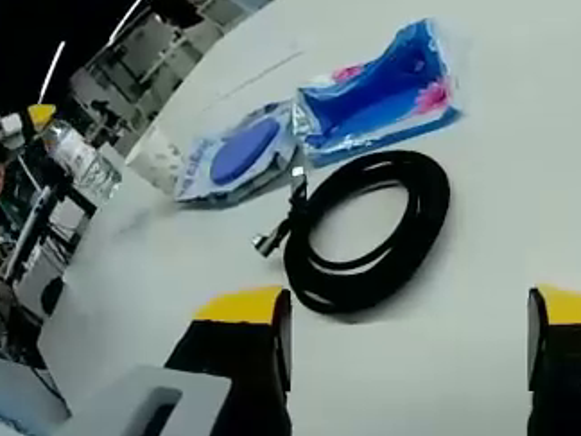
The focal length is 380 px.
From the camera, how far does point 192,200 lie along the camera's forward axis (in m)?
0.418

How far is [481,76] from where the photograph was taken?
0.708 ft

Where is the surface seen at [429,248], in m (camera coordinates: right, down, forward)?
(0.064, 0.016, 0.170)

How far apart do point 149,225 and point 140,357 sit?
229 millimetres

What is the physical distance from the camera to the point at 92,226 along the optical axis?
0.875 metres

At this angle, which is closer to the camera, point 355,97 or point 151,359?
point 355,97

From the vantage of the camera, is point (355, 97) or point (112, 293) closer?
point (355, 97)

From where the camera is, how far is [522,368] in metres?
0.116

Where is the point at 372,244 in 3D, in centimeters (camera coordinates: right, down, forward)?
(4.4, 1.5, 20.8)

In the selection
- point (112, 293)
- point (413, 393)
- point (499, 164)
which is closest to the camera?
point (413, 393)

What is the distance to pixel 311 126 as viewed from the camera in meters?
0.301

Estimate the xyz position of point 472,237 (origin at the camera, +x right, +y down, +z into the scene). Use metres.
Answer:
(0.083, 0.012, 0.163)

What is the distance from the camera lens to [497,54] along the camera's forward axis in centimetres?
21.4

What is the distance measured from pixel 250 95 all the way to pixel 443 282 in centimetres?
44.7

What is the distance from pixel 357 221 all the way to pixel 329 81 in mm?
151

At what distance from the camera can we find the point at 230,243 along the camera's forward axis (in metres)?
0.325

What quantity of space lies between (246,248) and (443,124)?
0.576 ft

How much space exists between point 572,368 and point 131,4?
20.226 ft

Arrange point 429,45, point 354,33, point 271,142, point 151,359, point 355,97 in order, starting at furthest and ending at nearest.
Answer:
point 354,33 > point 271,142 > point 151,359 > point 355,97 > point 429,45

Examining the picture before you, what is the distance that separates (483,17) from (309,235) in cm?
22.7

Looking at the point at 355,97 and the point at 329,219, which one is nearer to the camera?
the point at 329,219

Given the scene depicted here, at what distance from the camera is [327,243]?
235mm

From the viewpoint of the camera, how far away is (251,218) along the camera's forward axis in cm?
32.1
